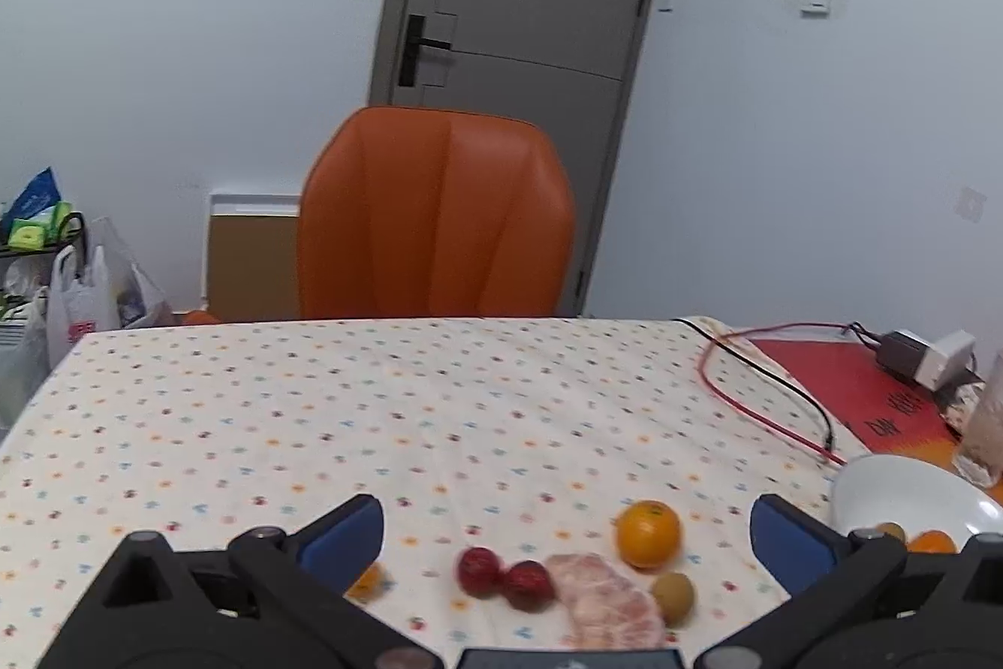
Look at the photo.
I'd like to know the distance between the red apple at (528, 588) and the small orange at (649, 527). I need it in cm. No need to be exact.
Approx. 8 cm.
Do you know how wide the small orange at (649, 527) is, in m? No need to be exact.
Approx. 0.04 m.
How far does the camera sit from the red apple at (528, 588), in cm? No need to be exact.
Approx. 26 cm.
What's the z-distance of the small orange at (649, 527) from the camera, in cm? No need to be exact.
Approx. 30 cm.
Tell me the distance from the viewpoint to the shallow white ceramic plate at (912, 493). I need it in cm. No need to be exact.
Approx. 38 cm.
